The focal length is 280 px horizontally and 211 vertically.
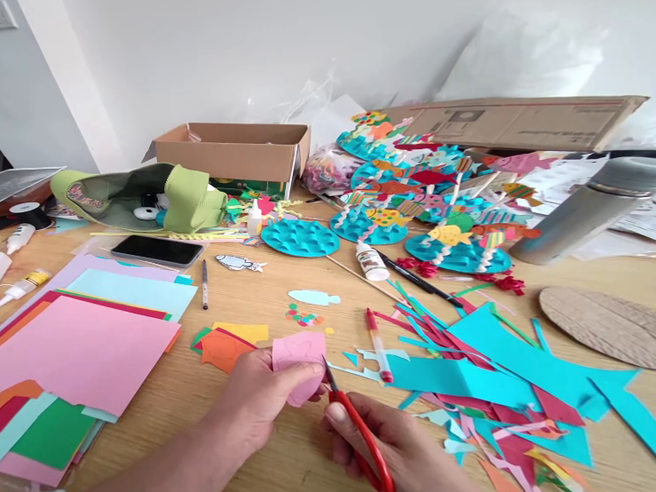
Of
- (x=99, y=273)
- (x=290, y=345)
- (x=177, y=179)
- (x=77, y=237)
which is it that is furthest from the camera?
(x=77, y=237)

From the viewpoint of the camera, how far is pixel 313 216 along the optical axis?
66.8cm

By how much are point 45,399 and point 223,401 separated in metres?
0.216

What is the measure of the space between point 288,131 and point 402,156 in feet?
0.873

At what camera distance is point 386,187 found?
2.017 ft

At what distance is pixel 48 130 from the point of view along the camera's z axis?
0.804 metres

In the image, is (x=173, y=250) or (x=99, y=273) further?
(x=173, y=250)

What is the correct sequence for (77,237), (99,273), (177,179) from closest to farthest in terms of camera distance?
(177,179)
(99,273)
(77,237)

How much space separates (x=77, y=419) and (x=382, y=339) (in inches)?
14.57

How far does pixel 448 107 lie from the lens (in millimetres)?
885

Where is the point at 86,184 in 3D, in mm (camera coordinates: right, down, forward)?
(-395, -144, 368)

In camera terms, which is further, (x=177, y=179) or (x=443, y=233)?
(x=443, y=233)

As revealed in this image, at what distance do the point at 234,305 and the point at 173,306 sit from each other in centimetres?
9.1

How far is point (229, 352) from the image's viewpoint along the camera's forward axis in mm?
324

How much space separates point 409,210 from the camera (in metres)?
0.578

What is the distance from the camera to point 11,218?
45.0 centimetres

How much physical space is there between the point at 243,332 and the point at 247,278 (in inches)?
4.85

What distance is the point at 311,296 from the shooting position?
1.452 feet

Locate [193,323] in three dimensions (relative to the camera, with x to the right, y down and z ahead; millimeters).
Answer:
(-178, 143, 345)

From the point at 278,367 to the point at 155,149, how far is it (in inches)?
24.76

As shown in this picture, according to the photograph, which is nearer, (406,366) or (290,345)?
(290,345)

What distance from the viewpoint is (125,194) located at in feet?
1.674

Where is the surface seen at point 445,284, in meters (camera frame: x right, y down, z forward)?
(0.164, 0.080, 0.523)
